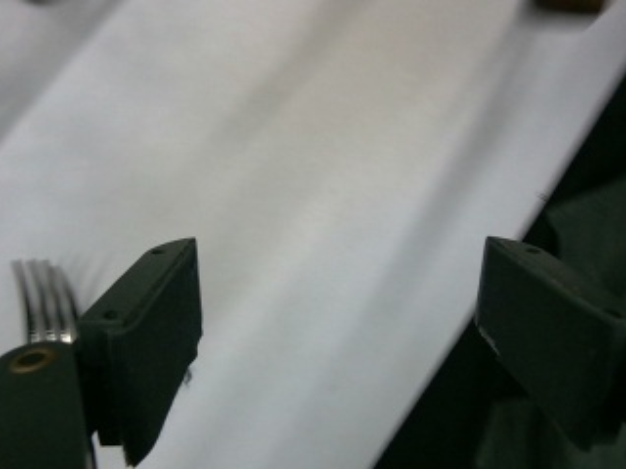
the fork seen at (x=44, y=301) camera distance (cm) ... 18.0
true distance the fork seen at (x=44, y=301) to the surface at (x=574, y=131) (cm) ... 26.9
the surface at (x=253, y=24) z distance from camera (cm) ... 20.4
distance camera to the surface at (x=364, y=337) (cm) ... 19.8
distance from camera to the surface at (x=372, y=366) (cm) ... 19.7
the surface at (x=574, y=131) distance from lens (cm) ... 22.2
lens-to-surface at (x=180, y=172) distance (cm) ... 19.3
